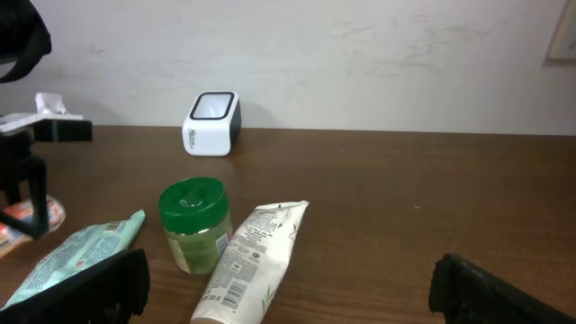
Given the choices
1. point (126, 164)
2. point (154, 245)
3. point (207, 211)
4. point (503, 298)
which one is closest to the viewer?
point (503, 298)

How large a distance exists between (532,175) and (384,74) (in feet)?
0.943

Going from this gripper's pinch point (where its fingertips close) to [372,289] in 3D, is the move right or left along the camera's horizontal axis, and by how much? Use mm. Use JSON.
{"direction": "right", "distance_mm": 84}

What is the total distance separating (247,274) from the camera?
259 millimetres

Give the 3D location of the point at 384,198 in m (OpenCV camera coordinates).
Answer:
(0.139, 0.052, 0.409)

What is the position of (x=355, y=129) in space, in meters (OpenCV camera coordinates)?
(0.149, -0.068, 0.619)

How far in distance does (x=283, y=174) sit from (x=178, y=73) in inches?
13.45

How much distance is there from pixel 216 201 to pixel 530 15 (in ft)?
1.853

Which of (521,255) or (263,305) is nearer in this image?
(263,305)

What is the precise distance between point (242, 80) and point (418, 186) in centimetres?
39.6

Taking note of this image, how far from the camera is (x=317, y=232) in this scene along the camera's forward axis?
14.00 inches

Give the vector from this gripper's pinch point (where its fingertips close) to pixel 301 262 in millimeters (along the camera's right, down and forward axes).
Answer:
(17, 75, 221)

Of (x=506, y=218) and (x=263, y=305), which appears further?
(x=506, y=218)

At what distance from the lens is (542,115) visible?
1.763 feet

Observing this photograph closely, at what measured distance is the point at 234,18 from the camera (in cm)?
55.2

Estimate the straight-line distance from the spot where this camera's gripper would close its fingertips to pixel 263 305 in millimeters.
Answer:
174

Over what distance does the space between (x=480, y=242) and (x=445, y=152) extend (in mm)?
226

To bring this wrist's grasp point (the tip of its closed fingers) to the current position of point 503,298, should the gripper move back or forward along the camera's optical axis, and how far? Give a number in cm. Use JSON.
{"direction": "back", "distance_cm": 2.9}

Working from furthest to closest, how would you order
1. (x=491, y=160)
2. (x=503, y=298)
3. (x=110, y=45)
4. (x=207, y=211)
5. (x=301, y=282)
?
(x=110, y=45) > (x=491, y=160) > (x=301, y=282) > (x=207, y=211) > (x=503, y=298)

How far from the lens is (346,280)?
0.961 ft

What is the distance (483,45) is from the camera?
498mm

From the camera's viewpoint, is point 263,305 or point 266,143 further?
point 266,143

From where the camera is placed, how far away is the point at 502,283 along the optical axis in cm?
7.1

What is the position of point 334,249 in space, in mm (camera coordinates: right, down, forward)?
(55, 100, 330)

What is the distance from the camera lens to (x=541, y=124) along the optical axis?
0.545 meters

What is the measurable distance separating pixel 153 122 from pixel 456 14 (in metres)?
0.660

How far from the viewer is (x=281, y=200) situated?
41.7 centimetres
